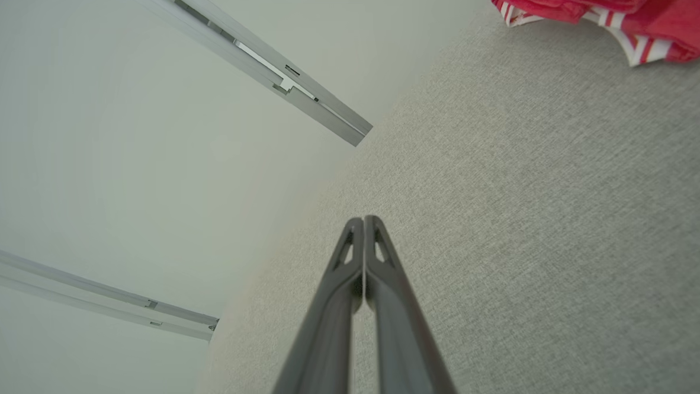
> Locate the garment with one point.
(603, 8)
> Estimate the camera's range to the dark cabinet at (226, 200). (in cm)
Dark cabinet not found.
